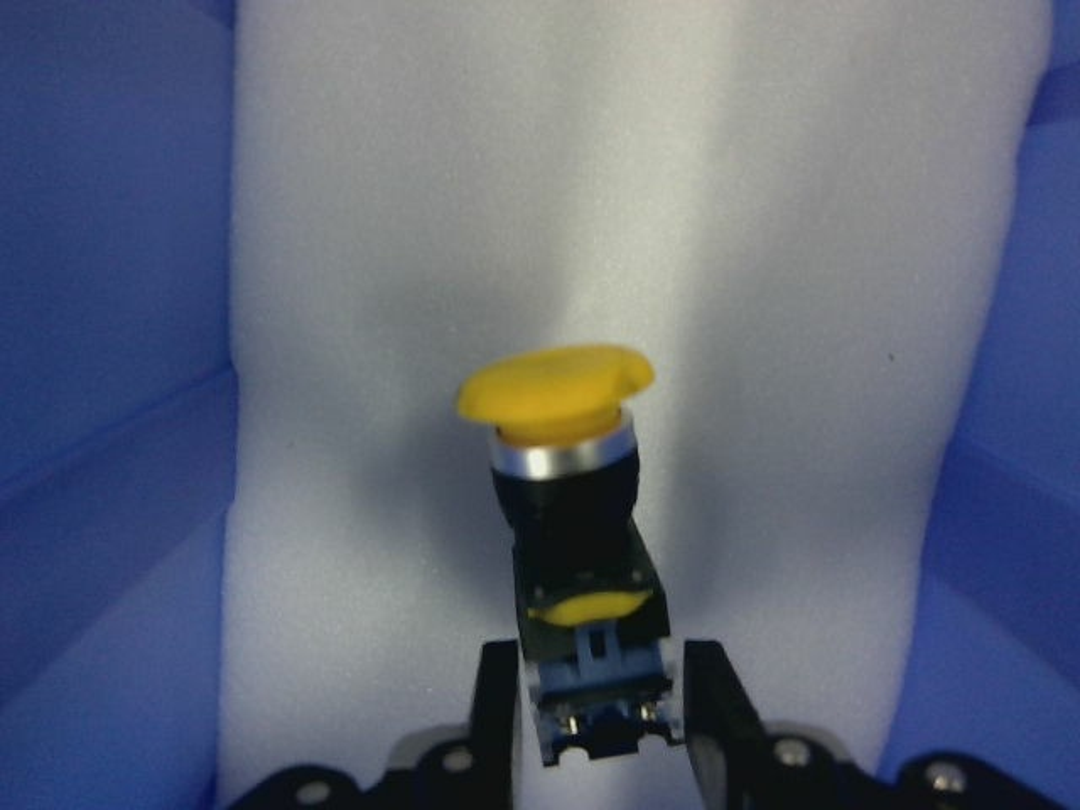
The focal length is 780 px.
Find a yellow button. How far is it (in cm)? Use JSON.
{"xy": [552, 395], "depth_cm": 14.9}
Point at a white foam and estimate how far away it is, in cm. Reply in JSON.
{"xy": [751, 193], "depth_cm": 17.5}
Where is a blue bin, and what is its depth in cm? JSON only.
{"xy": [118, 395], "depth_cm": 13.2}
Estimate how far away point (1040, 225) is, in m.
0.17
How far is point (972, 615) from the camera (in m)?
0.18
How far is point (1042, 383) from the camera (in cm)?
16.4
